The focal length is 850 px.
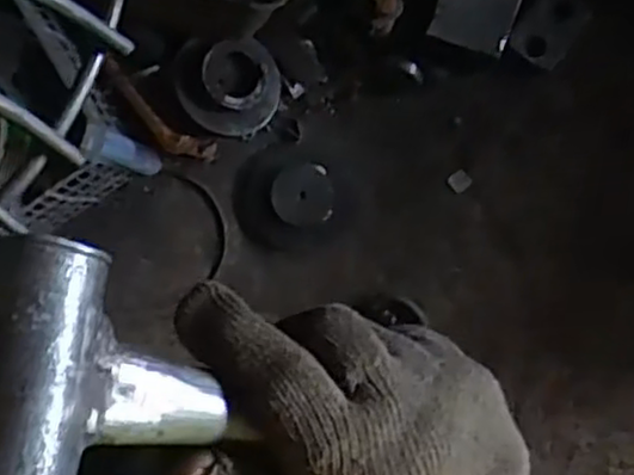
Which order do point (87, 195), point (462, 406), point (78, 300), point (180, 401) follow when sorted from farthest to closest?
point (87, 195)
point (462, 406)
point (180, 401)
point (78, 300)

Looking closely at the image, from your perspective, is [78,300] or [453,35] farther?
[453,35]

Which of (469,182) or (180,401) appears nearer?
(180,401)

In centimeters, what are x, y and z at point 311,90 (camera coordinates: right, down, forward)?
(-0.8, -19.4, 110.8)

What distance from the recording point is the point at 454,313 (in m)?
1.154

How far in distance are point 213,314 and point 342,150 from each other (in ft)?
2.838

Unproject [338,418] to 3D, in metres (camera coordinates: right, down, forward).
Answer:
(0.006, 0.054, 0.255)

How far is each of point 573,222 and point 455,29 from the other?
0.310 metres

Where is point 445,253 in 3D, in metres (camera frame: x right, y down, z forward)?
(0.176, 0.022, 1.161)

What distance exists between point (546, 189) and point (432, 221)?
15.6 cm

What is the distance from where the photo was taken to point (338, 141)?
3.678 ft

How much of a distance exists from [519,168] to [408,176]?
14.9 cm

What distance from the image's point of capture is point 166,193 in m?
1.170

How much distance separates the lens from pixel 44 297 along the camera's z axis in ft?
0.709

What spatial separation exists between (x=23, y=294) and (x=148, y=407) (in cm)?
5.1

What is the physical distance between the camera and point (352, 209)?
1137mm

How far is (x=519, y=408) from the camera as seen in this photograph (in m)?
1.119

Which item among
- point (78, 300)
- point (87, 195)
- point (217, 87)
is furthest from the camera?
point (87, 195)

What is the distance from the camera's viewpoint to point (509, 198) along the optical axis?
3.753ft

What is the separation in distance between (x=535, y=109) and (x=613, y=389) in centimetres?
38.3

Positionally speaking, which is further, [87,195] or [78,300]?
[87,195]

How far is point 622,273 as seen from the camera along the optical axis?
3.683 feet

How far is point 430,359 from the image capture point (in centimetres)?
29.0
